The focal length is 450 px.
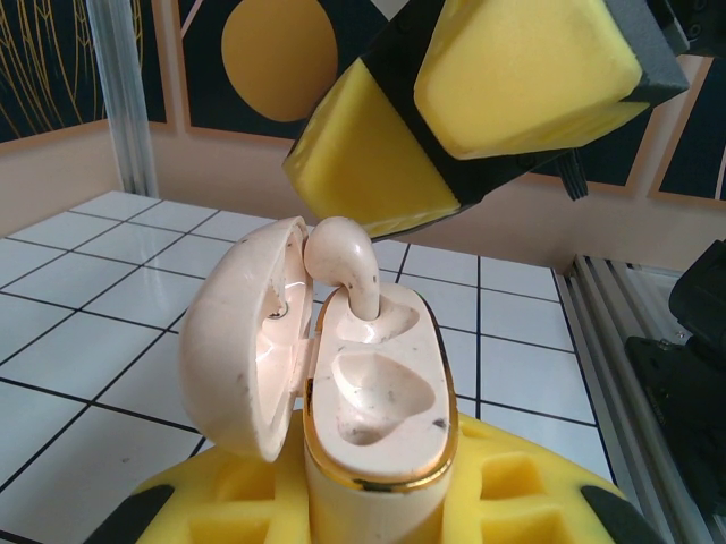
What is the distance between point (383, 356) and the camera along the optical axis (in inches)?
3.08

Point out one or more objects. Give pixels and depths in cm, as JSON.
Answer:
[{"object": "charging case", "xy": [380, 421], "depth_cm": 7.2}]

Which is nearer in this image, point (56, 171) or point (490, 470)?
point (490, 470)

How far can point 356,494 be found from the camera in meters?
0.061

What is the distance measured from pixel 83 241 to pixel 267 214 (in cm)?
27.6

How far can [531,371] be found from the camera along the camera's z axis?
0.429m

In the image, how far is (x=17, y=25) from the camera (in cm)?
54.4

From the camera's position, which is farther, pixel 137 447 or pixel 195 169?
pixel 195 169

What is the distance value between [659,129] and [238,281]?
673 mm

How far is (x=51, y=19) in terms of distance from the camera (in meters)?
0.584

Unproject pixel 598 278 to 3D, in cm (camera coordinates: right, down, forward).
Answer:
(32.6, 0.5, 61.2)

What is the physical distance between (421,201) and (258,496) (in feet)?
0.302

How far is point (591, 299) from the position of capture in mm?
564

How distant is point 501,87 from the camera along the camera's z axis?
7.8 cm

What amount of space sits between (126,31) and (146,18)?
37 mm

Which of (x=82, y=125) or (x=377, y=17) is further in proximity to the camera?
(x=82, y=125)

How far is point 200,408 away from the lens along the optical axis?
0.214ft

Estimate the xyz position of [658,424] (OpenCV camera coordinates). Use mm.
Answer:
(254, 128, 379)
